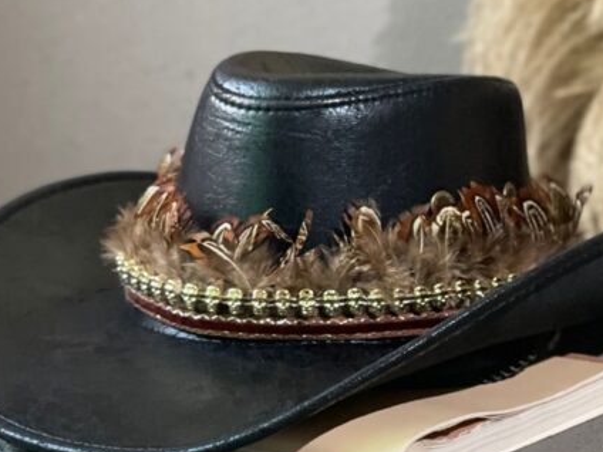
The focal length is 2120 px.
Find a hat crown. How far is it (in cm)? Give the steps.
Location: (342, 138)
Edges: (185, 149), (524, 130)
Apparent span = sqrt((524 - 185)^2 + (149 - 130)^2) = 340 px
Physical span ≈ 15.9 cm
Distance from the camera = focal length * physical span / apparent span = 2120 * 15.9 / 340 = 99.1 cm
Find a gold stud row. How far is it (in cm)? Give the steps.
Location: (300, 300)
Edges: (121, 280), (508, 280)
Apparent span = 508 - 121 = 387 px
Physical span ≈ 18.1 cm
Distance from the camera = focal length * physical span / apparent span = 2120 * 18.1 / 387 = 99.2 cm
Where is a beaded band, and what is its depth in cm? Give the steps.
Location: (334, 272)
Edges: (117, 272), (573, 238)
Apparent span = sqrt((573 - 117)^2 + (272 - 238)^2) = 457 px
Physical span ≈ 21.4 cm
Distance from the camera = focal length * physical span / apparent span = 2120 * 21.4 / 457 = 99.3 cm
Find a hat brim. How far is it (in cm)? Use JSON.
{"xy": [209, 388], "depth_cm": 96.5}
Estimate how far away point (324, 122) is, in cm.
98.7
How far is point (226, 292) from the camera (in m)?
0.997
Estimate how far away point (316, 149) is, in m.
0.989
